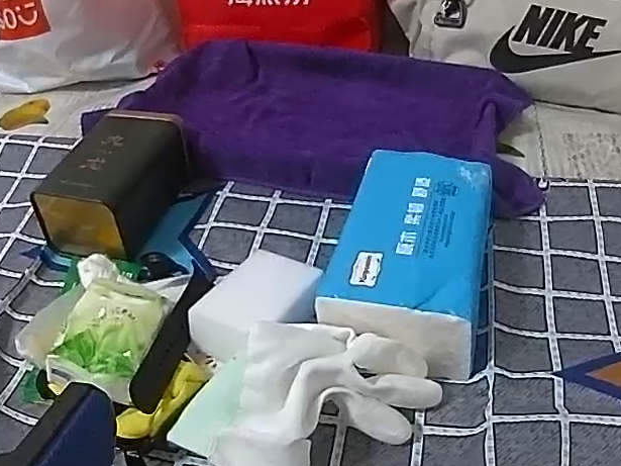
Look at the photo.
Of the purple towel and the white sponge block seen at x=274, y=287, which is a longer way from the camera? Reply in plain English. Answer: Looking at the purple towel and the white sponge block seen at x=274, y=287, the one further back is the purple towel.
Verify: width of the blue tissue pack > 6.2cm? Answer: yes
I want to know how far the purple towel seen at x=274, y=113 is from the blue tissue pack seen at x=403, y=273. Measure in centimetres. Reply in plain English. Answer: From the purple towel seen at x=274, y=113 to the blue tissue pack seen at x=403, y=273 it is 30.9cm.
